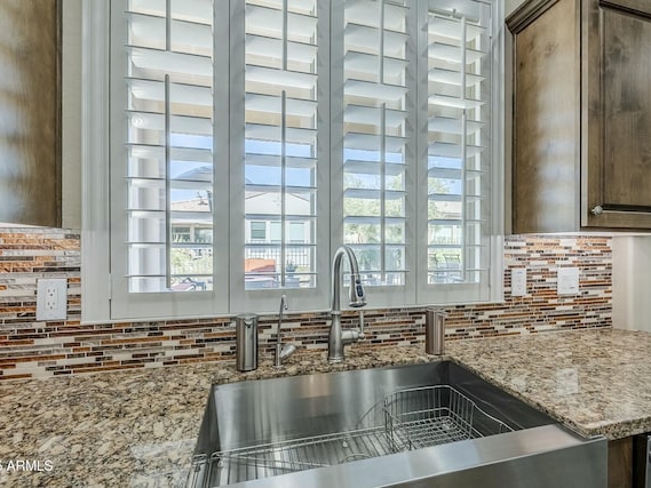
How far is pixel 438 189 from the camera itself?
4.68 feet

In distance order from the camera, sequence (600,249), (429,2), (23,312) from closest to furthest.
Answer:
(23,312) → (429,2) → (600,249)

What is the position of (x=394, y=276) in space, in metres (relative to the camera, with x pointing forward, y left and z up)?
(1.37, -0.27, -0.12)

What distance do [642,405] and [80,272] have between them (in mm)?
1588

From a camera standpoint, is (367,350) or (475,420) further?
(367,350)

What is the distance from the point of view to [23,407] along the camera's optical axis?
3.01ft

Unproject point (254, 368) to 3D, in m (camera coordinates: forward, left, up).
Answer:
(1.14, 0.22, -0.39)

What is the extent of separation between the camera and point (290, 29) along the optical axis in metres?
1.28

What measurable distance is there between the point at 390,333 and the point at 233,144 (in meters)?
0.90

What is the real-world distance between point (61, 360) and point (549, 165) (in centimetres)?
179

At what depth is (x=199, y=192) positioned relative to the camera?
120cm

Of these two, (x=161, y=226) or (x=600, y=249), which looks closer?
(x=161, y=226)

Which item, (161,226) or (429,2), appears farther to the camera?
(429,2)

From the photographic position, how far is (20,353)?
1.10 metres

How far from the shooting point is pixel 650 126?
1248mm

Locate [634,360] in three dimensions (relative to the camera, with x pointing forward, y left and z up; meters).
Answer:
(1.19, -1.06, -0.40)

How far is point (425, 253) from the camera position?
140 centimetres

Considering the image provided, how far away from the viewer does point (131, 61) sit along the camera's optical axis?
115cm

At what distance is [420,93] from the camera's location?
140 cm

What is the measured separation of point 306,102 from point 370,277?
0.67 m

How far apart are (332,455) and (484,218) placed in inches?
41.6

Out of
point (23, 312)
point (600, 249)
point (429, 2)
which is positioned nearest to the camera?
point (23, 312)

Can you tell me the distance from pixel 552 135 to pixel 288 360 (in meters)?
1.26
